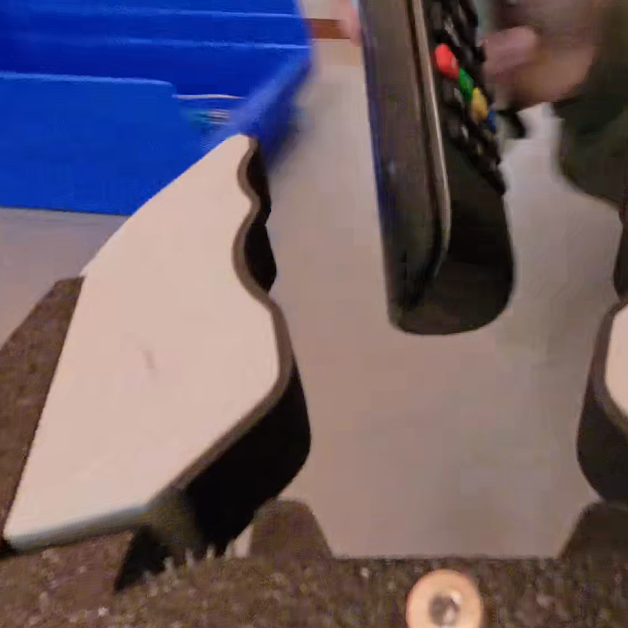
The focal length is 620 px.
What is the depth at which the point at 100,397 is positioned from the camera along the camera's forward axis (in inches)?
3.18

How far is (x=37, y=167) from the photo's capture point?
42.5 centimetres

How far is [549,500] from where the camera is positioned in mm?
248

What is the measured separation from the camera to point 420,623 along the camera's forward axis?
55 millimetres

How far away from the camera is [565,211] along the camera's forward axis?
0.38 m

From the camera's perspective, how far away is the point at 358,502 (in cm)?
26.4

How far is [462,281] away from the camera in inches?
3.97
